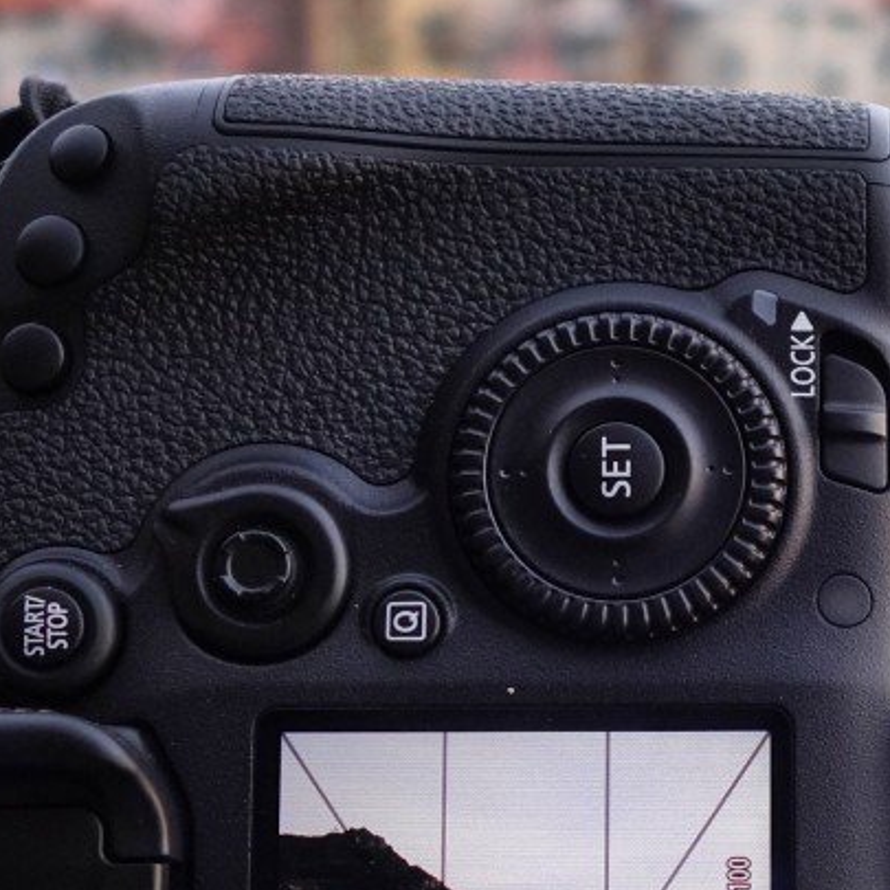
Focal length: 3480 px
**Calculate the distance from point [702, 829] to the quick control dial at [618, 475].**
about 33 mm

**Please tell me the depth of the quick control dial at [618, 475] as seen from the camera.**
about 311 mm

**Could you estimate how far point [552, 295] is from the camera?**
about 318 mm

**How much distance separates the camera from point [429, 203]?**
about 320 mm

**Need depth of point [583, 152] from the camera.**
about 319 mm

